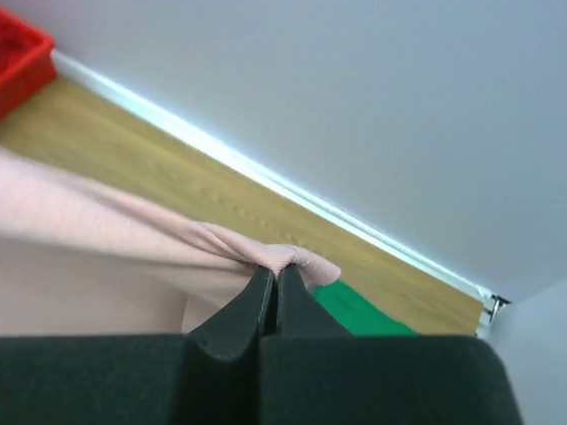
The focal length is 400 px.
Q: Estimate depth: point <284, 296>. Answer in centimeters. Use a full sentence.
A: Point <284, 296> appears at a camera distance of 10.3 centimeters.
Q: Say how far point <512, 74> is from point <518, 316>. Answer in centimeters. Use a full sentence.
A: Measured point to point, point <512, 74> and point <518, 316> are 41.4 centimeters apart.
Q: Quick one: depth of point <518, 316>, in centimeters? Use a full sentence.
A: The distance between the lens and point <518, 316> is 60.0 centimeters.
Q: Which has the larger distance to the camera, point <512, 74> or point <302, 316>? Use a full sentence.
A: Depth comparison of point <512, 74> and point <302, 316>: the farther is point <512, 74>.
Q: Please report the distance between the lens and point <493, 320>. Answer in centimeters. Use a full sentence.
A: The distance from the camera to point <493, 320> is 63.5 centimeters.
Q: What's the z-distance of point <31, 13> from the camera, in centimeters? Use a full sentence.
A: Point <31, 13> lies at roughly 71.3 centimeters from the camera.
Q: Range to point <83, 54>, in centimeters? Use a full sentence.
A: The z-distance from the camera to point <83, 54> is 73.1 centimeters.
